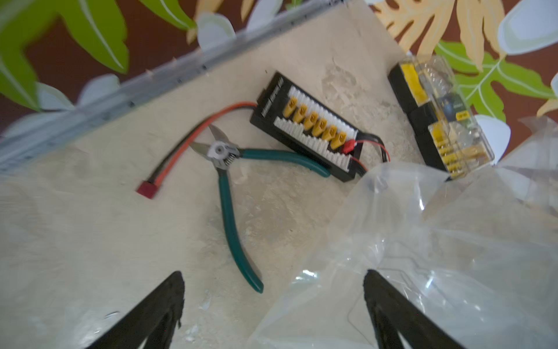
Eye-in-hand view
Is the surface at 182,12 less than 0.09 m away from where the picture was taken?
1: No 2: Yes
1
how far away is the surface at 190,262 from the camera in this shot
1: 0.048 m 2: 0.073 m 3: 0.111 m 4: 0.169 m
4
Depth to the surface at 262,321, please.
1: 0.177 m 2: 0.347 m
1
